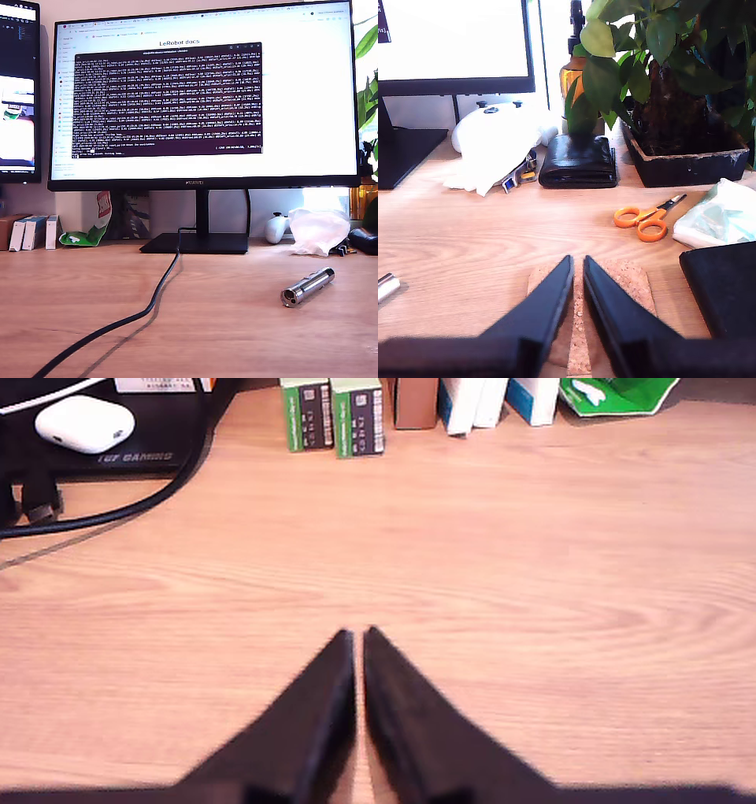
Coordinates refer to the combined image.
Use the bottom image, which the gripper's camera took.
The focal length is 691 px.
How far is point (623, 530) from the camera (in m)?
0.375
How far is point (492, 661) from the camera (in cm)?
29.7
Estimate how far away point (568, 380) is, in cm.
50.4
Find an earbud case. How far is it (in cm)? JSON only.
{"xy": [86, 421], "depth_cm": 44.4}
